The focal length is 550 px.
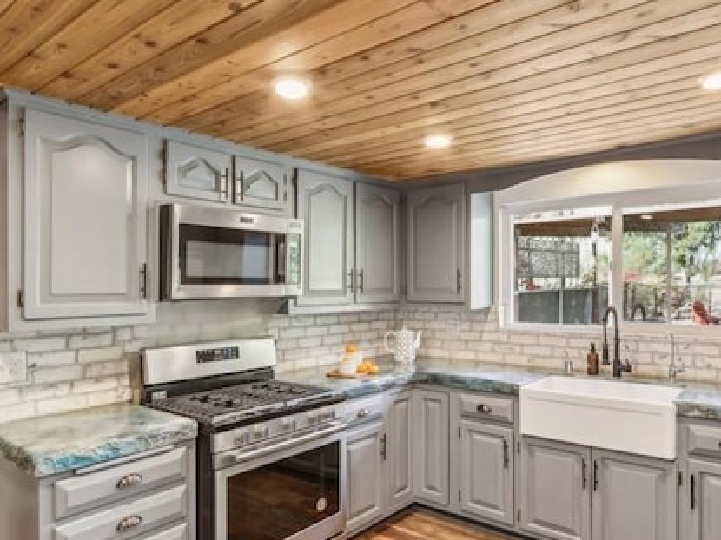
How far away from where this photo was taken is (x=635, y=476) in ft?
8.67

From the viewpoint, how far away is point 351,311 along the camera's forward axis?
380 cm

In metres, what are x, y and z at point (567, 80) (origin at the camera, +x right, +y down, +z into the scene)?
(0.77, -0.70, 2.04)

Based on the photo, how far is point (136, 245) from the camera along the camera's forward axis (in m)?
2.55

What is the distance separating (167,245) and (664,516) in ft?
8.86

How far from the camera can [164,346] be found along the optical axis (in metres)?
2.88

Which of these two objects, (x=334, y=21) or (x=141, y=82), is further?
(x=141, y=82)

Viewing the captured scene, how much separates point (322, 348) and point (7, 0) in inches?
106

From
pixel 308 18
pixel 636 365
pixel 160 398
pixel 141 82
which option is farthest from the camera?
pixel 636 365

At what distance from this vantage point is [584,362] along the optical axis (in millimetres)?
3456

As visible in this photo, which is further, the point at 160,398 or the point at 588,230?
the point at 588,230

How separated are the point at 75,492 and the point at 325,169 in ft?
7.29

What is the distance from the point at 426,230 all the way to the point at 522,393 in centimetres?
142

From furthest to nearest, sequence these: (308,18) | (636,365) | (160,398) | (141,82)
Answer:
(636,365) > (160,398) > (141,82) > (308,18)

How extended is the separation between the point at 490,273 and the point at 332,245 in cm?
120

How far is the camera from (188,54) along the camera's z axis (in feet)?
6.14

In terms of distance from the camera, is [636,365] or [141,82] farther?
[636,365]

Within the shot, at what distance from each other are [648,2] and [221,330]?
2555mm

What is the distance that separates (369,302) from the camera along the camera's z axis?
12.4 feet

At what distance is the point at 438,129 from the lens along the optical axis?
8.93ft

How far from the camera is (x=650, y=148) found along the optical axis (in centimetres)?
304

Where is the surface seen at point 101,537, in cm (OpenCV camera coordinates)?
(-94, 98, 204)

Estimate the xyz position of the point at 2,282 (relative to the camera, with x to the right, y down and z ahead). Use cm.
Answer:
(-140, 5, 224)
